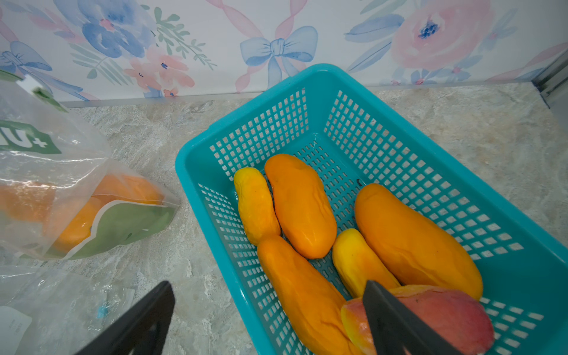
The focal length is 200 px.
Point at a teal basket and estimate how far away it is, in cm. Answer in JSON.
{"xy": [318, 119], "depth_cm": 35.5}
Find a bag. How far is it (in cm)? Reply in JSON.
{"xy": [80, 206], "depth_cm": 19.3}
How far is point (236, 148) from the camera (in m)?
0.305
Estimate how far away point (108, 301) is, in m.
0.295
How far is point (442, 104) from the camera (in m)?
0.372
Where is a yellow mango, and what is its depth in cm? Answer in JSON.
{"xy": [359, 266], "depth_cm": 23.8}
